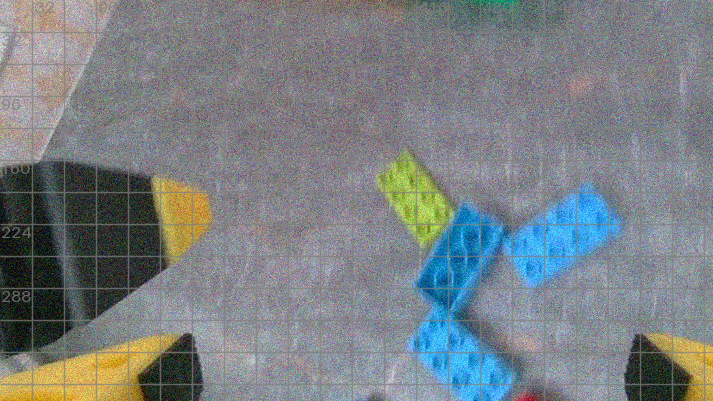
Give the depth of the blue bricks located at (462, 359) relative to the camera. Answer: about 30.2 cm
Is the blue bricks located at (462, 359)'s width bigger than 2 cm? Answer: yes
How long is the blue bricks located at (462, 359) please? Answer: about 6.3 cm
